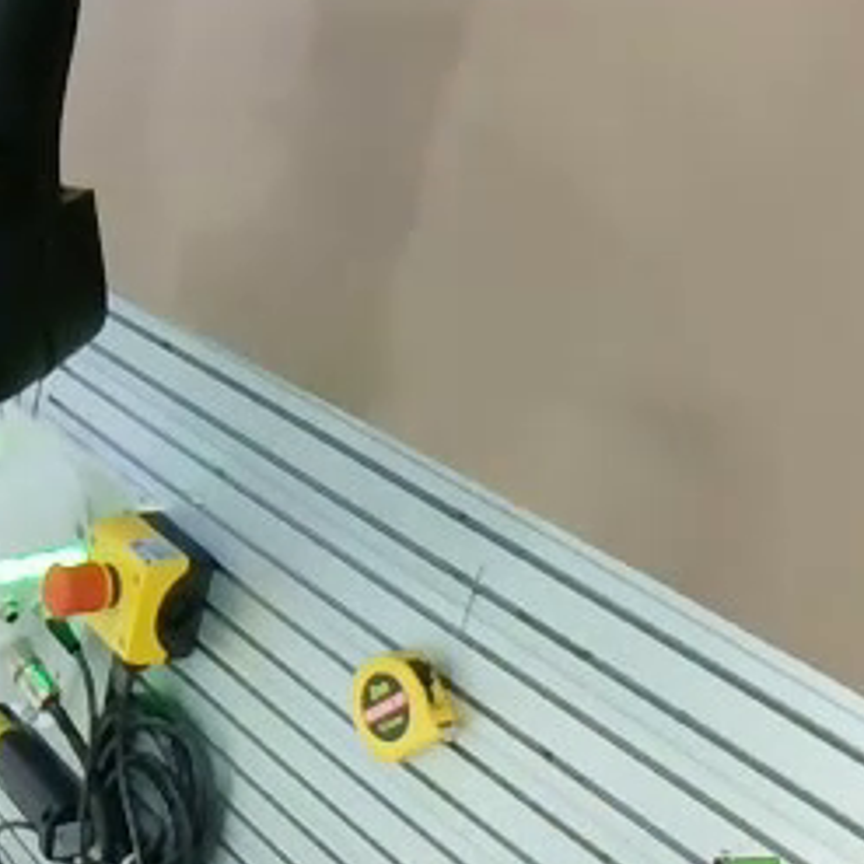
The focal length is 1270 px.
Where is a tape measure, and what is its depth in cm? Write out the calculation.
Location: (400, 697)
Endpoints: (377, 655), (425, 752)
Size in the image = sqrt((425 - 377)^2 + (752 - 655)^2) = 108 px
Physical size ≈ 6.1 cm
Depth = focal length * physical size / size in the image = 1270 * 6.1 / 108 = 71.7 cm
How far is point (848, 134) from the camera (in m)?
0.367
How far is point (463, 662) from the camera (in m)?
0.691
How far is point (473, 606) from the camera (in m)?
0.685
